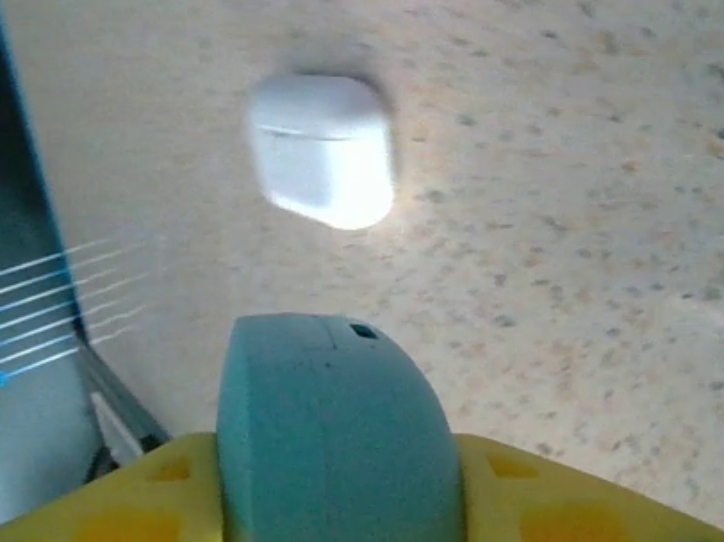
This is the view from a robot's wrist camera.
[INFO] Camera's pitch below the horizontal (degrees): 31 degrees
